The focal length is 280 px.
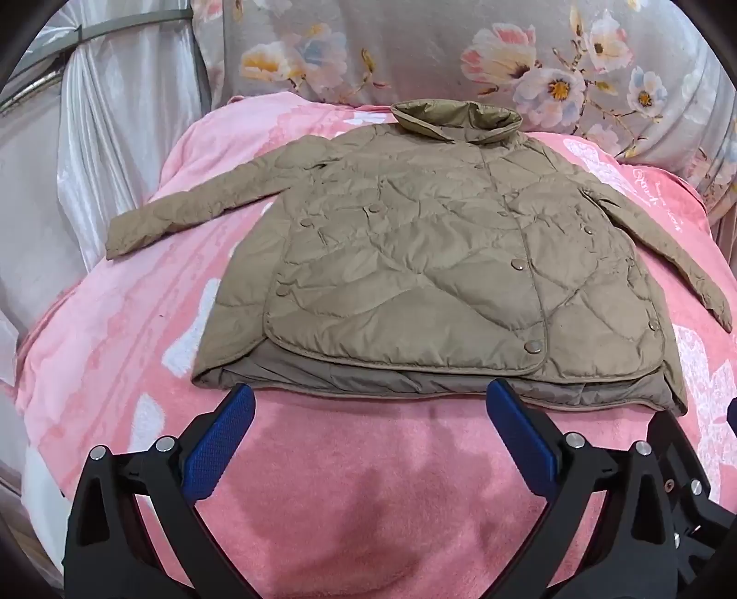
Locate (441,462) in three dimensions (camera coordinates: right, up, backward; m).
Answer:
(0.048, -0.107, -0.159)

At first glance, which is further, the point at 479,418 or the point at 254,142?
the point at 254,142

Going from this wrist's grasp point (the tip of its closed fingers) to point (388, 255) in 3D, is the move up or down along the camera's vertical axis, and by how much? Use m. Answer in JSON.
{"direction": "up", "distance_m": 0.072}

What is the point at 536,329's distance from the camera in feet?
0.599

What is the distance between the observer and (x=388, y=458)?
0.538 ft

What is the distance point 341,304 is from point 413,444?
0.374 ft

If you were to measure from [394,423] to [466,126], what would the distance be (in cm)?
58.1

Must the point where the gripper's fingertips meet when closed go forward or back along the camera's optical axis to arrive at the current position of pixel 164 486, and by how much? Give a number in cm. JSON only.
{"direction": "back", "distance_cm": 8.6}

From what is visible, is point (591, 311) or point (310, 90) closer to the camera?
point (591, 311)

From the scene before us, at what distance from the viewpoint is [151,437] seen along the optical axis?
167mm

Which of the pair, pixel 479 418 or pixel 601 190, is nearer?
pixel 479 418

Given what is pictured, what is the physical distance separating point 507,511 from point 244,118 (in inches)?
29.57

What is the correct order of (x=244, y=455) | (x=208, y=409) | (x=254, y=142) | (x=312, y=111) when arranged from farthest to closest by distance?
(x=312, y=111), (x=254, y=142), (x=208, y=409), (x=244, y=455)

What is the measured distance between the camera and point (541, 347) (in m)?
0.172

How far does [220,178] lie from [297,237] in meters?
0.286

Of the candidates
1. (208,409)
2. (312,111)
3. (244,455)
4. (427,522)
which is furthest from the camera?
(312,111)

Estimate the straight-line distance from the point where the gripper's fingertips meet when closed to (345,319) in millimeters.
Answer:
73

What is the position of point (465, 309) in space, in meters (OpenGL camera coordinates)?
(0.070, -0.008, -0.195)

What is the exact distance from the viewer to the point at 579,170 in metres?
0.396

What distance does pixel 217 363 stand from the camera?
7.67 inches

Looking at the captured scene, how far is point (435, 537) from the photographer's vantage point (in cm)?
12.5

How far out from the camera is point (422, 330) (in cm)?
18.0

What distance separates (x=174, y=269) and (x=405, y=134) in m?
0.455

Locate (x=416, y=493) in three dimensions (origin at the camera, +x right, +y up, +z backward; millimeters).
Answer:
(30, -123, -147)

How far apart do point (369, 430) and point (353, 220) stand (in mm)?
207

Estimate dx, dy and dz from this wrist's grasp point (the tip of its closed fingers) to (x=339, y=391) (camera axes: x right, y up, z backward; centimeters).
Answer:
(-1.9, -2.7, -5.1)

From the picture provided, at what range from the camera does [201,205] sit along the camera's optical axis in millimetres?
370
